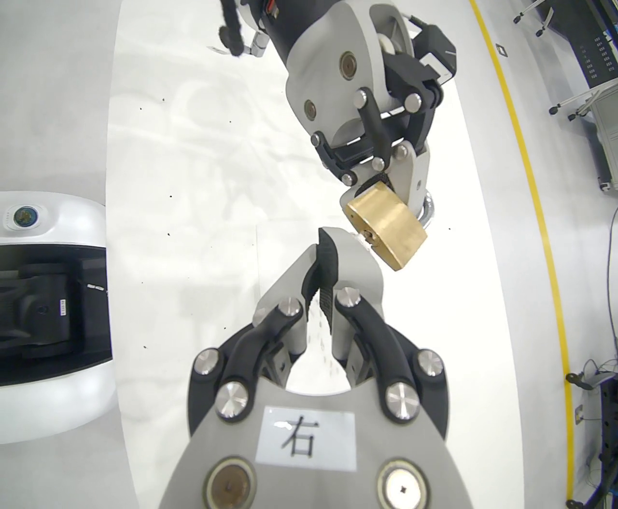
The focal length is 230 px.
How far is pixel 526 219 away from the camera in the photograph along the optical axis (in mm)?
1639

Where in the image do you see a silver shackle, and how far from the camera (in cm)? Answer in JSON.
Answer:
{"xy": [428, 209], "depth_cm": 15.0}

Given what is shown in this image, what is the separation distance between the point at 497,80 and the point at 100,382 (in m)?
3.030

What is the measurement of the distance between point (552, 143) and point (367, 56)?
292.3 centimetres

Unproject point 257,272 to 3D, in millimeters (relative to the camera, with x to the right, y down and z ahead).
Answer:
(-74, 38, 302)

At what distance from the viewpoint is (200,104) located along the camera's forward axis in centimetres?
31.6

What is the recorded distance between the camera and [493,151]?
1.663 metres

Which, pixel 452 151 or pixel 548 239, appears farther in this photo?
pixel 548 239

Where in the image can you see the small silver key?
[361, 235]

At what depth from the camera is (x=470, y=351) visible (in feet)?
1.222

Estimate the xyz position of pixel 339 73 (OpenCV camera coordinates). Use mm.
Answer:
(13, -88, 116)

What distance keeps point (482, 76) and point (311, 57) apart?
250.6cm

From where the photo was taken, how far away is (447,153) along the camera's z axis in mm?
425

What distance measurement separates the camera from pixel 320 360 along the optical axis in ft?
0.995

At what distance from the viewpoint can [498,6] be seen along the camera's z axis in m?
2.173

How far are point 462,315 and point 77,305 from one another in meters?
0.975

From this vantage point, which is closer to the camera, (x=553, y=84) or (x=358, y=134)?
(x=358, y=134)

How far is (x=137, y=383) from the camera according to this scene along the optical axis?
9.91 inches

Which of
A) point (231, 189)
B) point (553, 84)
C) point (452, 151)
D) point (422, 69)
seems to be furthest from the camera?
point (553, 84)
